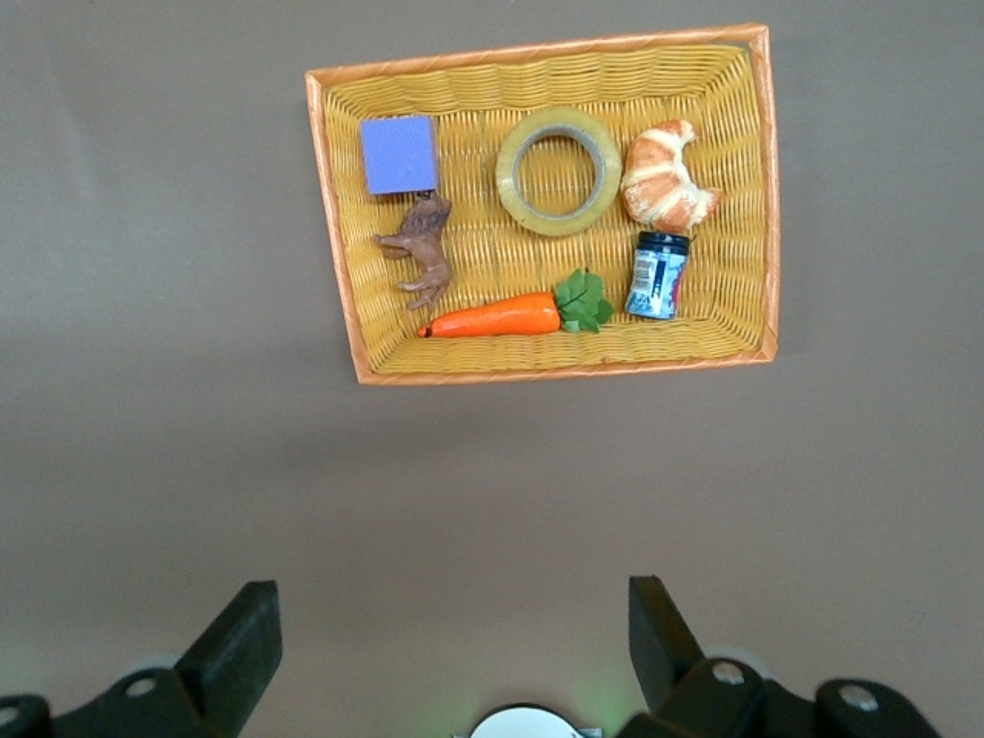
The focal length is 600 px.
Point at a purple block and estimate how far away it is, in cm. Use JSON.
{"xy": [397, 145], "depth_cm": 51.1}
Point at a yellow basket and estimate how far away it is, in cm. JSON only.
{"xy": [704, 76], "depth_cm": 52.3}
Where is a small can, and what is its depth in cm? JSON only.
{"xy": [661, 252], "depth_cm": 54.4}
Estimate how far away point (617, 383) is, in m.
0.615
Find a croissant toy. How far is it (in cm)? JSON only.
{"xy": [661, 196], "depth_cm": 52.8}
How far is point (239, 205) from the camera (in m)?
0.601
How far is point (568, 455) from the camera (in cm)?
63.4
